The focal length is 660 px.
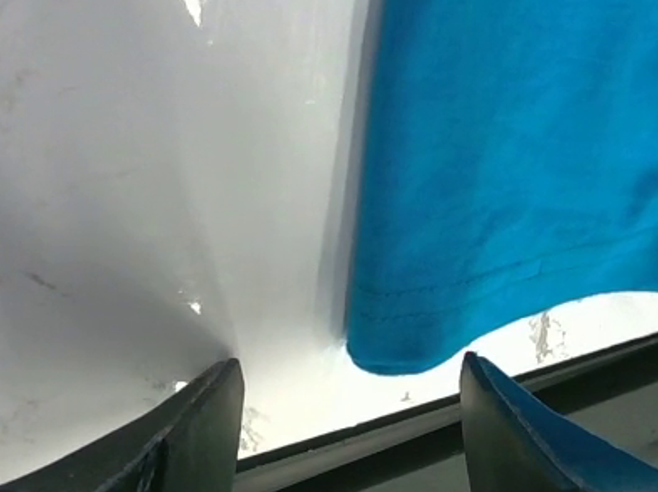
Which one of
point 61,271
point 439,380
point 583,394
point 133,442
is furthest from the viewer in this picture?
point 583,394

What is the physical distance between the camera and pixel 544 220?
163 mm

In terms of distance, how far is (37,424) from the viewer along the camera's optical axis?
0.434 feet

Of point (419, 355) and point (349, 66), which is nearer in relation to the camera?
point (349, 66)

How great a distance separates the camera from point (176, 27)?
10.7 centimetres

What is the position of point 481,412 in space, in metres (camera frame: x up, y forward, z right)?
(-0.031, 0.121, 0.029)

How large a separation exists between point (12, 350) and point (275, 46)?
0.073 meters

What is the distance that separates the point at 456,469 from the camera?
220 millimetres

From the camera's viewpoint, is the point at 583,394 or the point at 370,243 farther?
the point at 583,394

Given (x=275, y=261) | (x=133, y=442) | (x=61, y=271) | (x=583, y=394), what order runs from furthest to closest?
(x=583, y=394) > (x=275, y=261) > (x=61, y=271) > (x=133, y=442)

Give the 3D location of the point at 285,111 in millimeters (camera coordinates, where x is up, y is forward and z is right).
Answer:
(25, 123, -8)

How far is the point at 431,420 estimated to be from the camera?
0.203m

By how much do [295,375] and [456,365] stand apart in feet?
0.181

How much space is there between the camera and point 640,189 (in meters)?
0.176

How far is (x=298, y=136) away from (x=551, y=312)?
0.114 meters

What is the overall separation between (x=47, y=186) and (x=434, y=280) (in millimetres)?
83

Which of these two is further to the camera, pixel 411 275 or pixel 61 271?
pixel 411 275

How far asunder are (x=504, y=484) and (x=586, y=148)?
3.64 inches

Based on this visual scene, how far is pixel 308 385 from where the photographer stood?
0.544 ft

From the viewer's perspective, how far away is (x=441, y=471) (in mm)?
217

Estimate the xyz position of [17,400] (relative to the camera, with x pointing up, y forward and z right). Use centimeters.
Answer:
(-3.0, 12.7, -6.1)

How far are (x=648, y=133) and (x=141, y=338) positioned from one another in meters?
0.135

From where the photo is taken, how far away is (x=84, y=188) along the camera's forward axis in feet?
0.370
